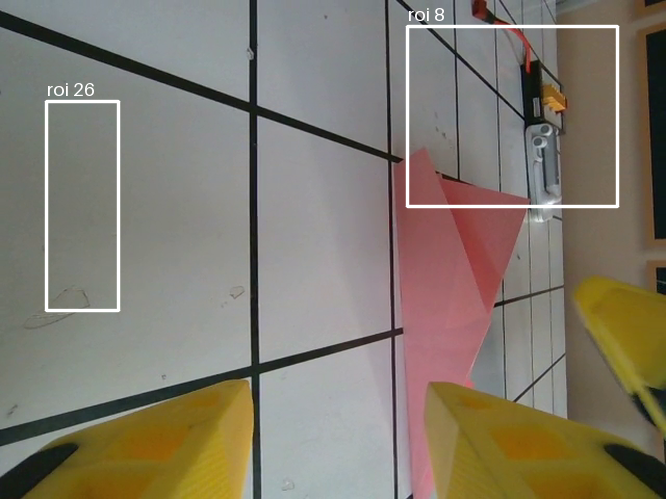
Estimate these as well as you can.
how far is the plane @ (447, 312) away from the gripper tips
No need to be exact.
6 inches
